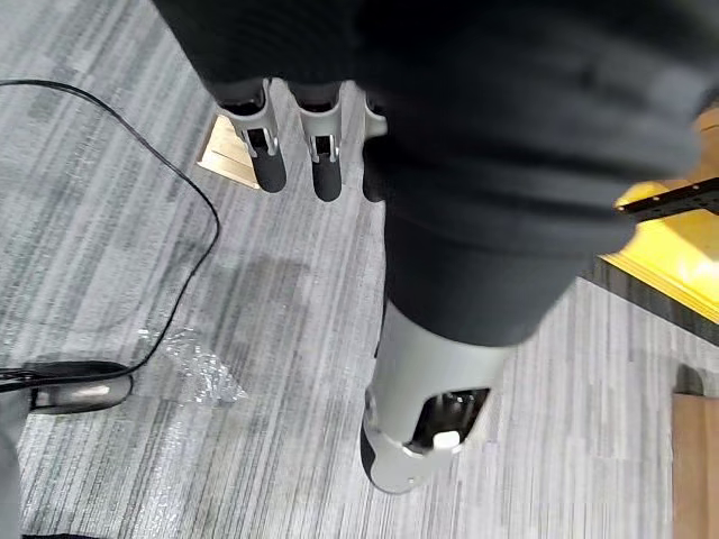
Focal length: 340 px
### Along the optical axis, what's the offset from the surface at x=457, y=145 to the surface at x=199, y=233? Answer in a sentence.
The extra depth of the surface at x=199, y=233 over the surface at x=457, y=145 is 55.0 centimeters.

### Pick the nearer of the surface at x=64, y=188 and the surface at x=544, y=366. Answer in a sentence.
Of the surface at x=64, y=188 and the surface at x=544, y=366, the one in front from the camera's view is the surface at x=64, y=188.

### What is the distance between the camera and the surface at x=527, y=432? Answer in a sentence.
Relative to the camera, the surface at x=527, y=432 sits at a depth of 79.1 centimeters.

